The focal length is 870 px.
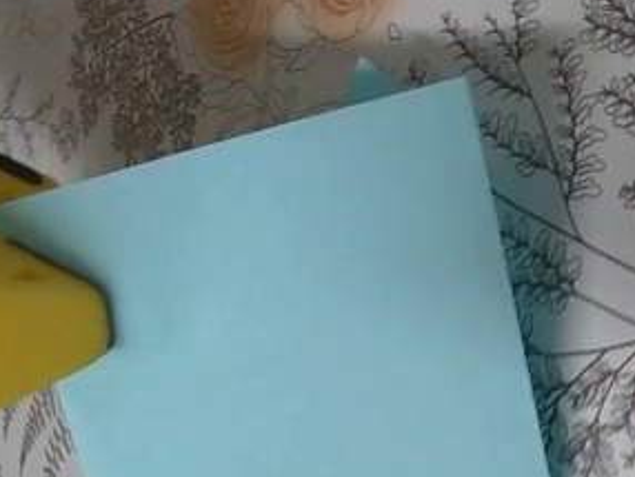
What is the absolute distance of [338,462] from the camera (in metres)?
0.154

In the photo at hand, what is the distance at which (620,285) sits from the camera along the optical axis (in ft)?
0.433

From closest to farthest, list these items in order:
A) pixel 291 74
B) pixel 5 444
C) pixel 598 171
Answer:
pixel 598 171 < pixel 291 74 < pixel 5 444

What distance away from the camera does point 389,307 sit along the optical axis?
0.475 ft

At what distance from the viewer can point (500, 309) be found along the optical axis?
13.8cm

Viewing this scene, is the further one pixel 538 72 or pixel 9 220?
pixel 9 220

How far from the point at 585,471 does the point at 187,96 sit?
143mm

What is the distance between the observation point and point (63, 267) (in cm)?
16.7

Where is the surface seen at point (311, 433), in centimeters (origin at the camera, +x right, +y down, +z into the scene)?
(-0.1, 3.5, 15.5)

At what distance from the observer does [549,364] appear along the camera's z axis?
142 mm

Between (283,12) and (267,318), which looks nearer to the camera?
(267,318)

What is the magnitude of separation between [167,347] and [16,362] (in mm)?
27

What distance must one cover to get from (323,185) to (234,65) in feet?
0.265

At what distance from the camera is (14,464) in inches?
12.52

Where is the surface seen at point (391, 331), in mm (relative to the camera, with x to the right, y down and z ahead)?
(13, 16, 145)

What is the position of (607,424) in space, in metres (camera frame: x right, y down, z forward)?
(0.046, 0.029, 0.134)

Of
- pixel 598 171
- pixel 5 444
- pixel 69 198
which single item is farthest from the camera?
pixel 5 444

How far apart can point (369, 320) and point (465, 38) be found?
55 millimetres

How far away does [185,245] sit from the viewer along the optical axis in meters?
0.157

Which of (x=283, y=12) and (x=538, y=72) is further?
(x=283, y=12)

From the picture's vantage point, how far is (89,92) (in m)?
0.276

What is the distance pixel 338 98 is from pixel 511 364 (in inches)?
2.87
